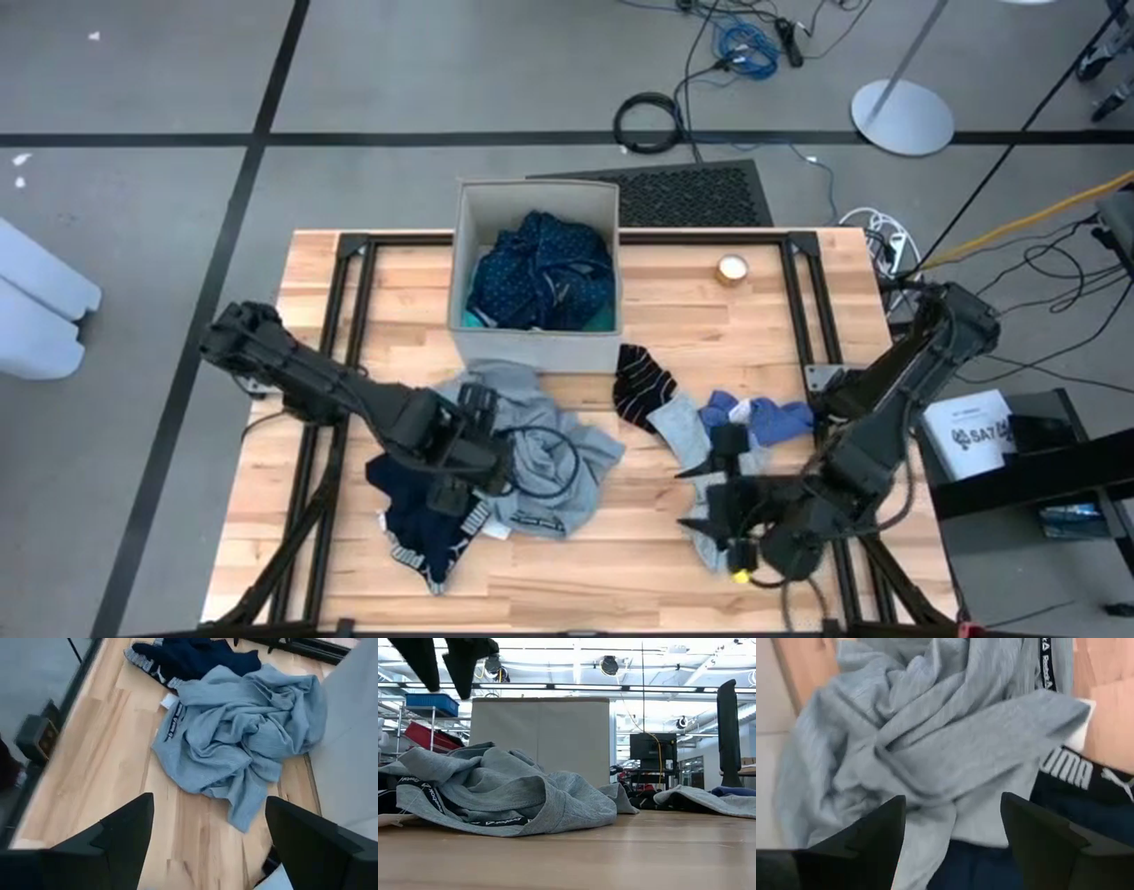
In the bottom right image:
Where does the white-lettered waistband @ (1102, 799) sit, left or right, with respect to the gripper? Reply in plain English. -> The white-lettered waistband @ (1102, 799) lies to the gripper's right.
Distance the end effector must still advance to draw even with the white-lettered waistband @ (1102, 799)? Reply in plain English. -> For the fingertips to be even with the white-lettered waistband @ (1102, 799), the arm must advance 8.3 centimeters.
